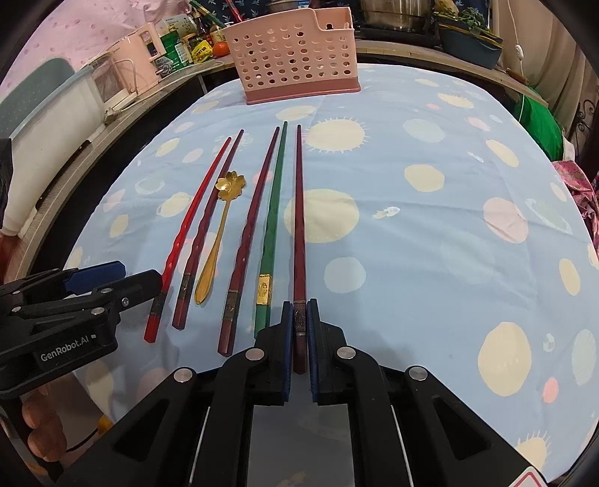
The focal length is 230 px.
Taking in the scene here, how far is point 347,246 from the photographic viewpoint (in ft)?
0.475

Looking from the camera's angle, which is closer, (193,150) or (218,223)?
(218,223)

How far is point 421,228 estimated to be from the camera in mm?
141

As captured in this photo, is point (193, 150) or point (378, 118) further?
point (193, 150)

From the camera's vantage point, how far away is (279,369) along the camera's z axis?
73mm

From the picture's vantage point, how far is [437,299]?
0.115 m

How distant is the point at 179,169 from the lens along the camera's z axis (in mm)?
241

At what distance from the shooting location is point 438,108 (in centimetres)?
22.7

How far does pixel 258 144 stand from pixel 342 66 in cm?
18.3

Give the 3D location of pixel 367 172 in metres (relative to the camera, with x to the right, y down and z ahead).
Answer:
(0.054, -0.065, 0.178)

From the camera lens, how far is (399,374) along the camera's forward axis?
0.070m

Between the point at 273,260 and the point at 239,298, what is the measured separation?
0.108ft

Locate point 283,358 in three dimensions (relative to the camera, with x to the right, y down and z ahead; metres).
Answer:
(-0.007, 0.039, 0.079)

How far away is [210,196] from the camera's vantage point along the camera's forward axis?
0.639 ft

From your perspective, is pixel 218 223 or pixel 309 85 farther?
pixel 309 85

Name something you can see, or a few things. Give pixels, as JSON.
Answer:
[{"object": "steel pot", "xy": [396, 14]}, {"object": "pink appliance", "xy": [124, 71]}]

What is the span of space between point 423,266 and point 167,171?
29.5 centimetres

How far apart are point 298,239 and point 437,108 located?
0.892ft
